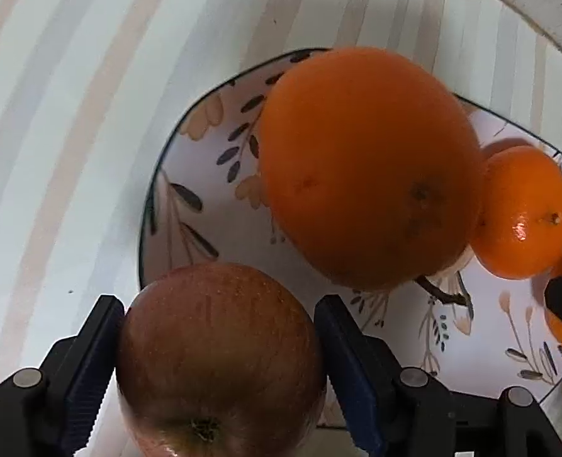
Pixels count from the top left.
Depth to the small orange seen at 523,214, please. 5.6 in
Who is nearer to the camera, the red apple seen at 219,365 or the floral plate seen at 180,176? The red apple
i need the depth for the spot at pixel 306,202 4.3 in
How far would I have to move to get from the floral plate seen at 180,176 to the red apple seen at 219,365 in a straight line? 3.2 in
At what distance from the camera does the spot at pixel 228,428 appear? 3.1 in
